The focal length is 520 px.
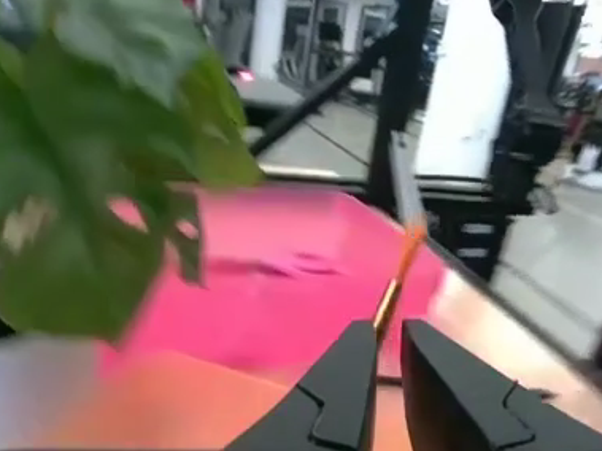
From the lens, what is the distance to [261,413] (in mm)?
287

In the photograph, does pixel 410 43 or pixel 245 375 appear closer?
pixel 245 375

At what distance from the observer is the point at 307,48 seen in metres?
4.991

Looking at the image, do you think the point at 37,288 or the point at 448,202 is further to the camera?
the point at 448,202

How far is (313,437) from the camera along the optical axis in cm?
5.9

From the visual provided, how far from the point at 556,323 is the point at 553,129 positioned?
1.750 m

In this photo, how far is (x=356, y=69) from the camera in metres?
0.654

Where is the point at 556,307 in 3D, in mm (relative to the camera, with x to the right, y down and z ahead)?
(1239, 395, 2375)

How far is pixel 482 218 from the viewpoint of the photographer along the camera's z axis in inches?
30.75

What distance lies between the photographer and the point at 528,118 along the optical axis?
2.441 ft

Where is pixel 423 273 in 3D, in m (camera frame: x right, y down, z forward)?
(0.088, 0.035, 0.361)

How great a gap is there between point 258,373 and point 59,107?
22.7cm

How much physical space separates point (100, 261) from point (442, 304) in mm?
365

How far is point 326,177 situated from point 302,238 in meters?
0.260

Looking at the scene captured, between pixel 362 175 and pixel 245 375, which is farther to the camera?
pixel 362 175

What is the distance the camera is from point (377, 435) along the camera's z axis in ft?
0.932

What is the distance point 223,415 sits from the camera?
28.2 cm
